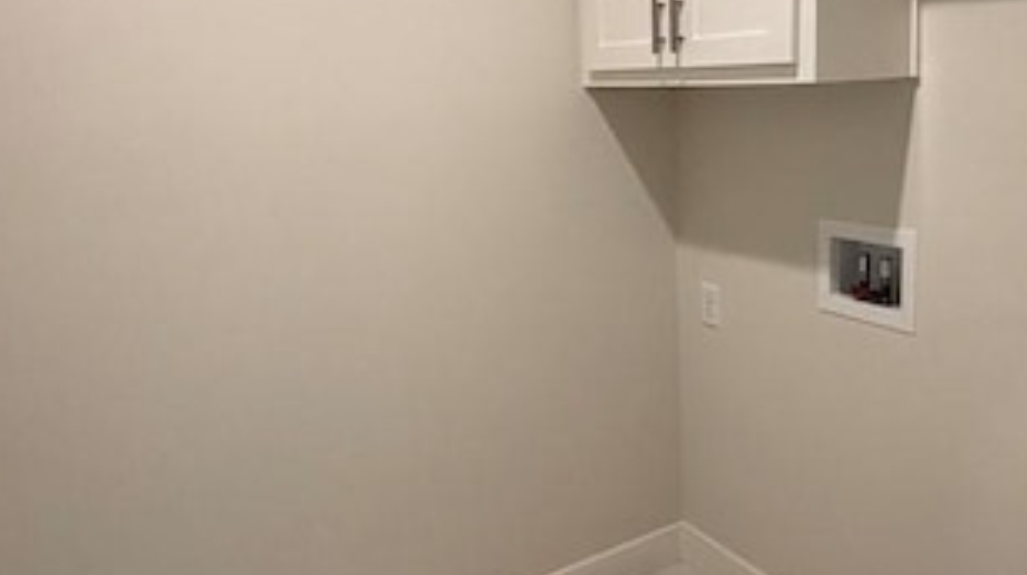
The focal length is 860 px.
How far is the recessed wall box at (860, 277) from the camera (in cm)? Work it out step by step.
Edges: (867, 225), (868, 323)
Actual span: about 21.1 cm
Apparent span = sqrt((868 - 867)^2 + (323 - 225)^2) = 98 px
Depth = focal length * actual span / apparent span = 860 * 21.1 / 98 = 185.2 cm
